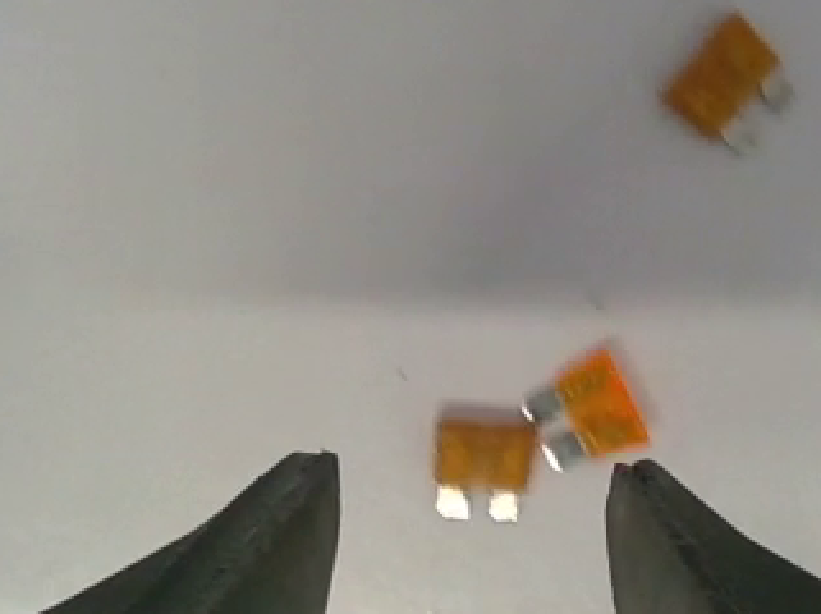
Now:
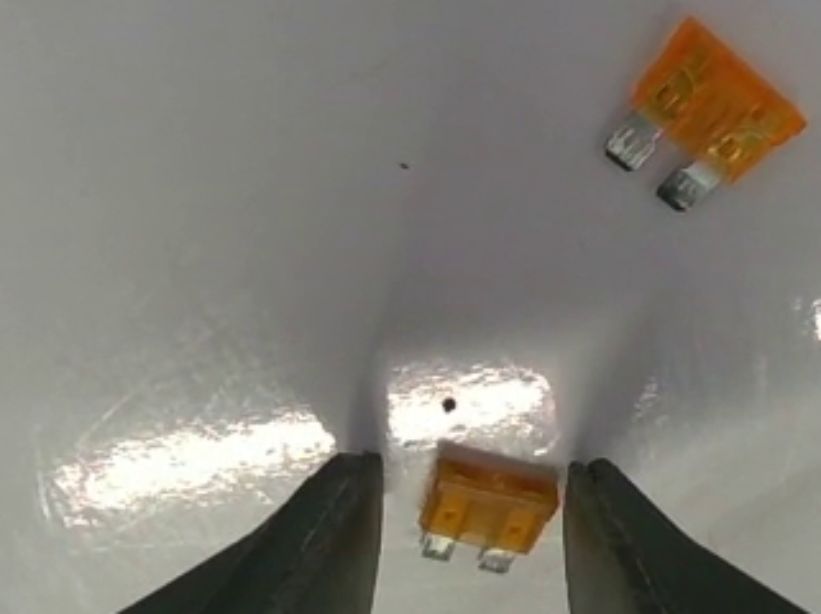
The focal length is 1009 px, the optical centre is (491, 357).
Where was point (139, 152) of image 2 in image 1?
[230, 317]
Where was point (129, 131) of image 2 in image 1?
[229, 302]
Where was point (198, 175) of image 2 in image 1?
[263, 342]
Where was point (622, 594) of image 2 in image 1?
on the gripper
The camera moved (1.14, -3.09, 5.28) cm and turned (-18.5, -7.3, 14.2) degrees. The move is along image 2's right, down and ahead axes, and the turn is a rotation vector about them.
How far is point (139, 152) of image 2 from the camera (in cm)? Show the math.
Same point in image 1: (230, 317)
Lens distortion: small
With the camera's turn undone = (230, 317) rotated by (18.5, 7.3, -14.2) degrees = (309, 37)
Parallax in x = 309 - 139 = 170 px
Pixels from centre = 309 - 491 = -182 px
Depth = (focal length * move right - pixels from centre * move ahead) / parallax = (1009 * 1.14 - (-182) * 5.28) / 170 = (1150.26 - (-960.96)) / 170 = 2111.22 / 170 = 12.4 cm
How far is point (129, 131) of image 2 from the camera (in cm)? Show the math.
Same point in image 1: (229, 302)
Lens distortion: small
With the camera's turn undone = (229, 302) rotated by (18.5, 7.3, -14.2) degrees = (303, 21)
Parallax in x = 303 - 129 = 174 px
Pixels from centre = 303 - 491 = -188 px
Depth = (focal length * move right - pixels from centre * move ahead) / parallax = (1009 * 1.14 - (-188) * 5.28) / 174 = (1150.26 - (-992.64)) / 174 = 2142.9 / 174 = 12.3 cm
